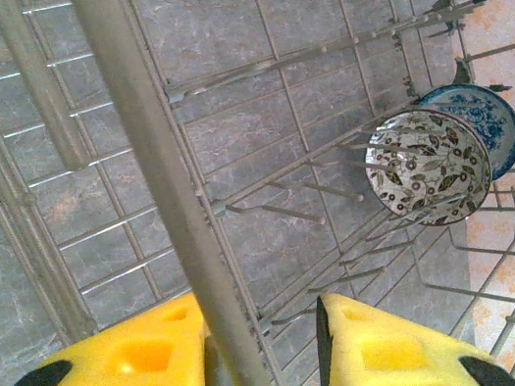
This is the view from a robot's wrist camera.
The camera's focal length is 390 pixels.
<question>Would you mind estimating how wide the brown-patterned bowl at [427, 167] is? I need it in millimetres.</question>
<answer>123 millimetres.</answer>
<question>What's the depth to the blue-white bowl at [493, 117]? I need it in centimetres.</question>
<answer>39.9 centimetres.</answer>
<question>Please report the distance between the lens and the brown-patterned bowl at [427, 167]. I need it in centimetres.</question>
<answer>40.8 centimetres.</answer>
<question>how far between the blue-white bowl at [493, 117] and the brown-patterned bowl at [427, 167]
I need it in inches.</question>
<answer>3.3 inches.</answer>
